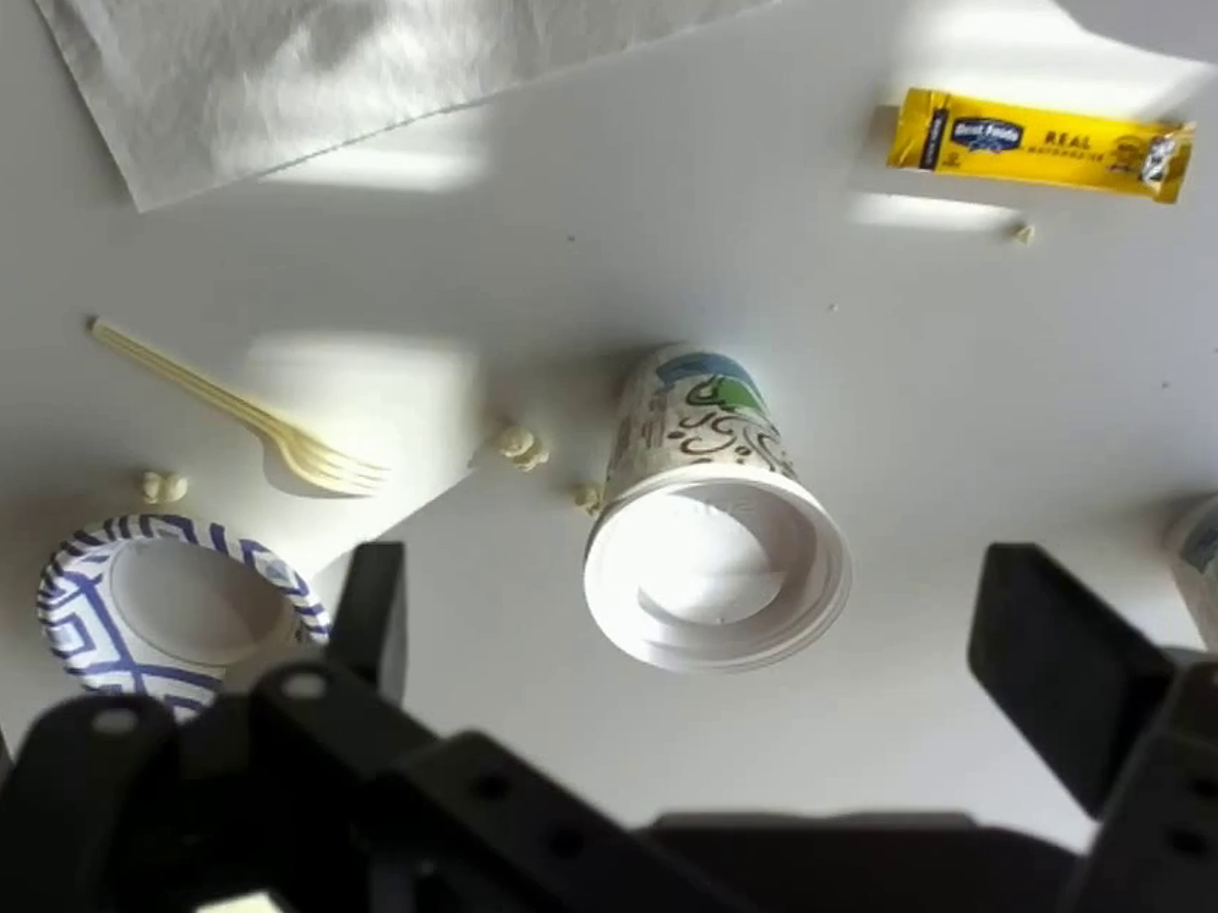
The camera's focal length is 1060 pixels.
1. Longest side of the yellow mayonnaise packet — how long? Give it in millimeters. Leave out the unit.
108
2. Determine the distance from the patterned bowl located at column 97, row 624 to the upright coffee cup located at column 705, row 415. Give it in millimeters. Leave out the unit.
353
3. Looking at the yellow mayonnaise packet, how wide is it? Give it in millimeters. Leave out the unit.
26
